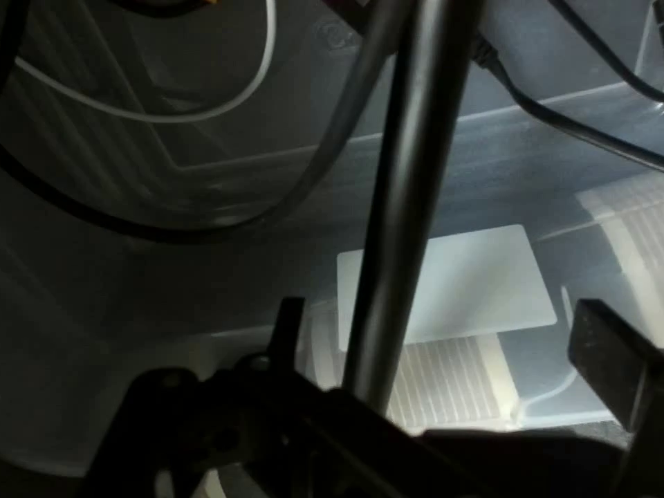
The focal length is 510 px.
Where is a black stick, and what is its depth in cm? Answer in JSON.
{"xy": [409, 186], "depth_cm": 12.9}
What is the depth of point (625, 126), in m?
0.25
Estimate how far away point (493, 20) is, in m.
0.21
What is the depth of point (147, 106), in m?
0.24
